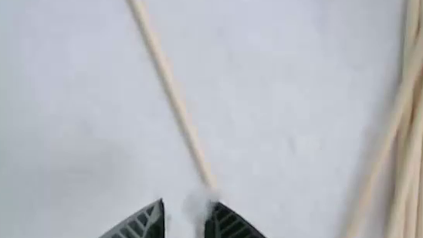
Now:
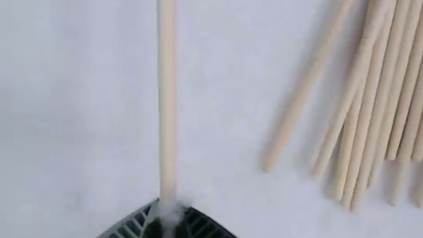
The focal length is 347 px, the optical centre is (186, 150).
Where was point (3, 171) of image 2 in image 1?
out of view
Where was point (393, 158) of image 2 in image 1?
out of view
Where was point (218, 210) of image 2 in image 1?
out of view
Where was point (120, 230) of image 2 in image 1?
on the gripper
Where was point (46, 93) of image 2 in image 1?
hidden
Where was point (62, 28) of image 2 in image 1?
[145, 185]
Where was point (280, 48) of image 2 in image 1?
[326, 205]
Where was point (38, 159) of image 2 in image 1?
out of view
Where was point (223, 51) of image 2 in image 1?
[276, 206]
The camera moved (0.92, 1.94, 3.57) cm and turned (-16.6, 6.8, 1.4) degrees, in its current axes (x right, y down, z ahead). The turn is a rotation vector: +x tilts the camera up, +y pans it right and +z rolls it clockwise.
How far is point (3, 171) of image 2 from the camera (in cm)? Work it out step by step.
Match in image 1: out of view, so can't triangulate
Depth: about 19.1 cm
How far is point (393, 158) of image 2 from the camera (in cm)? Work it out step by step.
Match in image 1: out of view, so can't triangulate
Depth: about 17.6 cm
